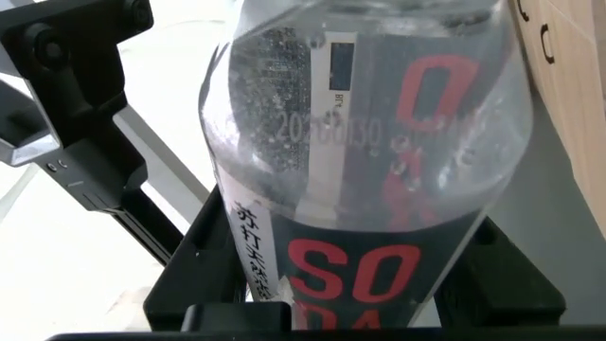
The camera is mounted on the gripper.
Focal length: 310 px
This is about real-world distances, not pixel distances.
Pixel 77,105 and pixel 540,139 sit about 1.927 metres from each other.
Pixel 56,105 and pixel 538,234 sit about 1.548 metres from each other.
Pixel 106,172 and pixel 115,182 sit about 0.011 metres from each other.
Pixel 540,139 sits 1.568 metres from the camera.
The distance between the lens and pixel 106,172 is 0.268 metres.
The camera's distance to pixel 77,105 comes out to 0.228 metres.
